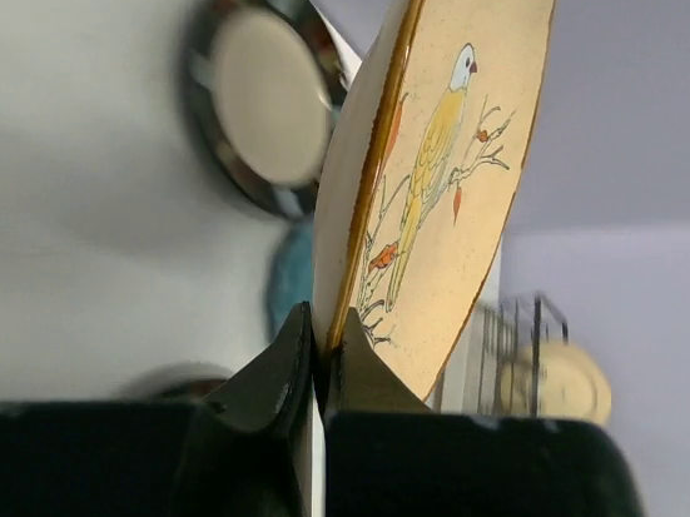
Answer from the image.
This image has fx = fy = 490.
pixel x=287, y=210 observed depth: 45.8 centimeters
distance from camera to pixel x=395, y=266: 18.1 centimeters
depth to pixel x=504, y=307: 103.4 centimeters
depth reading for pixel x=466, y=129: 19.0 centimeters
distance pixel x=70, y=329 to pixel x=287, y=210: 21.0 centimeters
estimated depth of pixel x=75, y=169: 31.8 centimeters
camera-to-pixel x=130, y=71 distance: 35.2 centimeters
